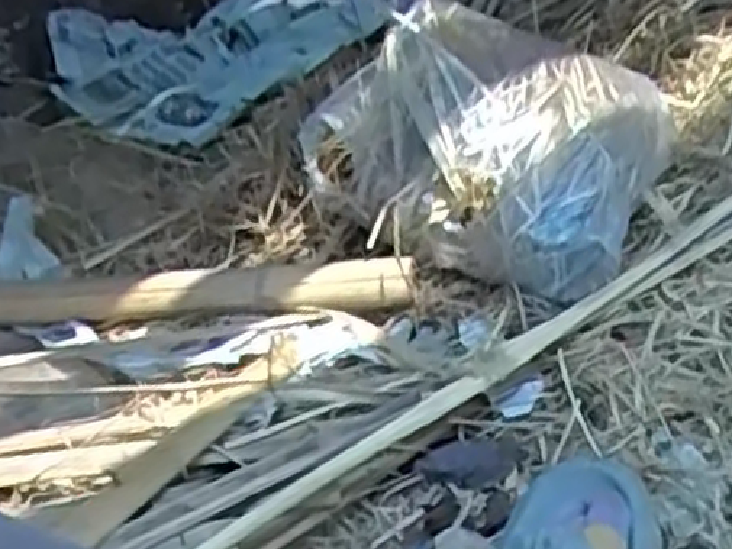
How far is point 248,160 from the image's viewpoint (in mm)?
1192

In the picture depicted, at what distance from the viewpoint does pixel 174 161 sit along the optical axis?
1.22m

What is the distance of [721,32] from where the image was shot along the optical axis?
1132 mm

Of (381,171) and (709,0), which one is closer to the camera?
(381,171)

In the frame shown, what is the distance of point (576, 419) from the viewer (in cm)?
80.3

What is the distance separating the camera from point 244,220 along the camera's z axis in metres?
1.04

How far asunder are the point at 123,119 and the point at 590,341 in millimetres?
745

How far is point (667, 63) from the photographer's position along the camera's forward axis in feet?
3.69

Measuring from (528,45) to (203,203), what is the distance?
38.0cm

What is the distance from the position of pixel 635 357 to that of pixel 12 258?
26.02 inches

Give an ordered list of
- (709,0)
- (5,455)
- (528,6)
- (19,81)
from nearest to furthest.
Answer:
(5,455) → (709,0) → (528,6) → (19,81)

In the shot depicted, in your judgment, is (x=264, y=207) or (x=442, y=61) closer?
(x=442, y=61)

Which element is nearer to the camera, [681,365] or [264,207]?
[681,365]

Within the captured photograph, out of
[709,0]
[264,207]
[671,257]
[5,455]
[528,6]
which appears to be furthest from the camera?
[528,6]

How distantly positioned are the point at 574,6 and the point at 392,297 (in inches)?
23.23

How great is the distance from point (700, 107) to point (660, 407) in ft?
1.27

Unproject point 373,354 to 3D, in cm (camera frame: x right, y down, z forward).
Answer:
(0.6, 7.0, 91.6)

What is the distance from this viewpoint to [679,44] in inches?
45.14

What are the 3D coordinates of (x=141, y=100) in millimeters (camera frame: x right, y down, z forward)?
(-291, -225, 1366)

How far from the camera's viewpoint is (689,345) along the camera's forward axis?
0.86 metres

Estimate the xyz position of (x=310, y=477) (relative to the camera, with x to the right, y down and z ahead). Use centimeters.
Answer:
(-4.0, 14.7, 75.8)

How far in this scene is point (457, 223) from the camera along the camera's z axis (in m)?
0.90

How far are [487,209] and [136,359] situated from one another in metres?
0.34
